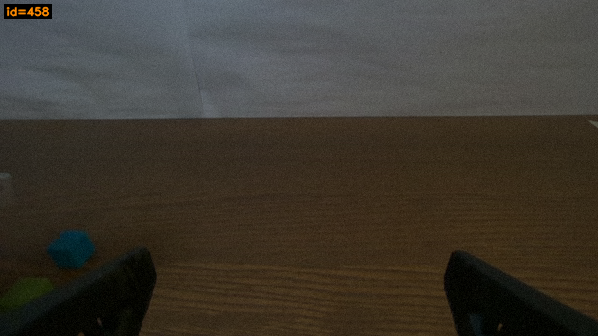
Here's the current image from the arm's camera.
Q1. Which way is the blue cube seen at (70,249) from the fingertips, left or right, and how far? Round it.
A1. left by 23 centimeters

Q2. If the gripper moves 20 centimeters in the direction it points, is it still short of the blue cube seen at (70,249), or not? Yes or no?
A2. no

